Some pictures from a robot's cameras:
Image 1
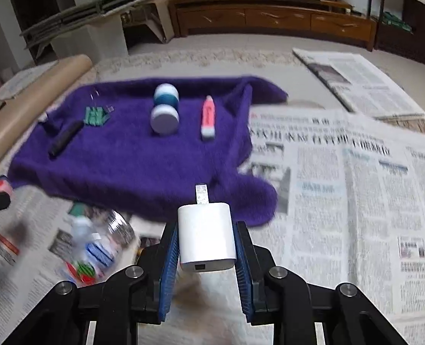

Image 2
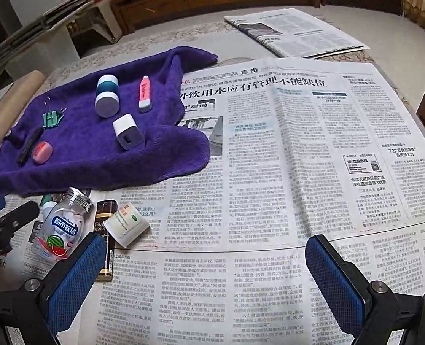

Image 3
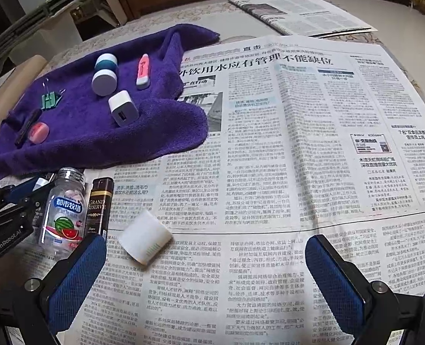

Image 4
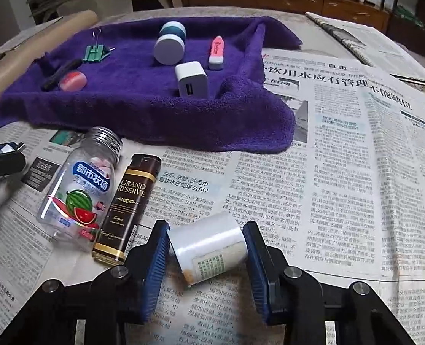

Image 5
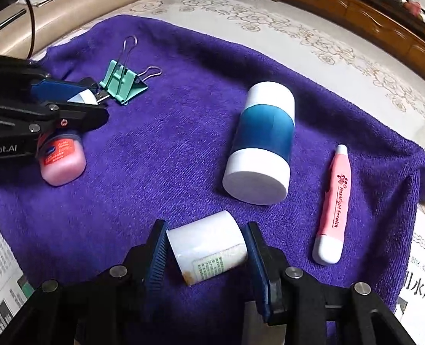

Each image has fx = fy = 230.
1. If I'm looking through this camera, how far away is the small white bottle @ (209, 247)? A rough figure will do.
98 mm from the camera.
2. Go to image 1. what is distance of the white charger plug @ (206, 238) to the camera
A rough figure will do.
Roughly 102 mm from the viewpoint.
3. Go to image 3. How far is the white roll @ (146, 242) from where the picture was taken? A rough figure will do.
Estimated at 155 mm.
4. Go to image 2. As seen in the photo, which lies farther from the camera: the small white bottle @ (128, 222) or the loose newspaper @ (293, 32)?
The loose newspaper, it's more distant.
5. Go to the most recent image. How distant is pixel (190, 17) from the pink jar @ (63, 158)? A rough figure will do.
~278 mm
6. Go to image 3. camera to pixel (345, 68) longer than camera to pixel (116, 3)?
no
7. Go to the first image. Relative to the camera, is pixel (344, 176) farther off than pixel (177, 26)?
no
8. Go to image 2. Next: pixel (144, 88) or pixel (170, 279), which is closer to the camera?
Pixel (170, 279) is the nearer one.
